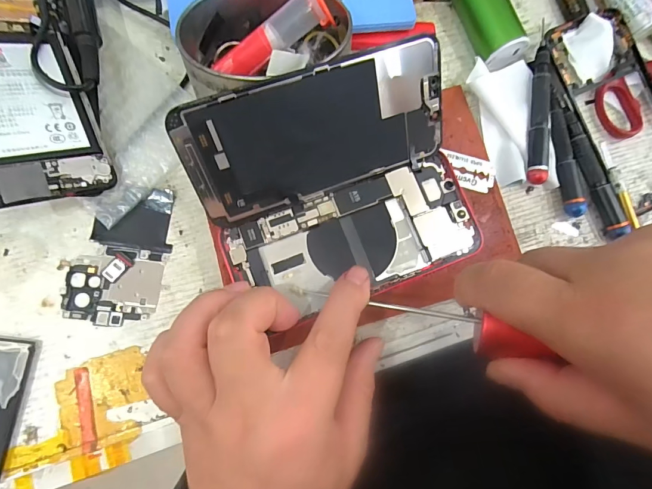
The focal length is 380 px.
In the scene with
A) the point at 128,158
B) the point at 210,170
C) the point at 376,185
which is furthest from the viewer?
the point at 128,158

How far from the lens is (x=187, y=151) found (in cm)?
18.5

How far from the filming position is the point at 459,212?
0.227 metres

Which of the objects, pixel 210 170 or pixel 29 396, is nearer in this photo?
pixel 210 170

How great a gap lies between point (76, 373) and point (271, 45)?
229 mm

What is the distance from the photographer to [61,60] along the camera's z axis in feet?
0.796

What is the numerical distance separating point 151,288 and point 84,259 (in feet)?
0.150

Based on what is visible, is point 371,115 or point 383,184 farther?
point 383,184

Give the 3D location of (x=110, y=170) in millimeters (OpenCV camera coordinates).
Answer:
(-137, -47, 244)

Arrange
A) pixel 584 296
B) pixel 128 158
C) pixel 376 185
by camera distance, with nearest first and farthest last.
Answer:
pixel 584 296 → pixel 376 185 → pixel 128 158

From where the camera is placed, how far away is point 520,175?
10.62 inches

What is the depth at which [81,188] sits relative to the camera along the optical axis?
234 mm

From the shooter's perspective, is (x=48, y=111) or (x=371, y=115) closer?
(x=371, y=115)

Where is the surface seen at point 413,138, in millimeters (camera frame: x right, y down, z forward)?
(52, -63, 220)

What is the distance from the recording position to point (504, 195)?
277 millimetres

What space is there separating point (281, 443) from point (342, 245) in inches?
4.24

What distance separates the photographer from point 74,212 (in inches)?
9.81

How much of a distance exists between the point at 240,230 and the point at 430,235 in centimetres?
11.1

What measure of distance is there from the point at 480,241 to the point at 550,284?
0.082 m

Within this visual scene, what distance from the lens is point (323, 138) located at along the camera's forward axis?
206 millimetres

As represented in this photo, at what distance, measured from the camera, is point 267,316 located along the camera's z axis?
0.596 ft

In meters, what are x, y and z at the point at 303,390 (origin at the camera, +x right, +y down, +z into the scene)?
(-0.010, 0.068, 0.177)

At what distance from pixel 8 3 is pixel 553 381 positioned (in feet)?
1.197
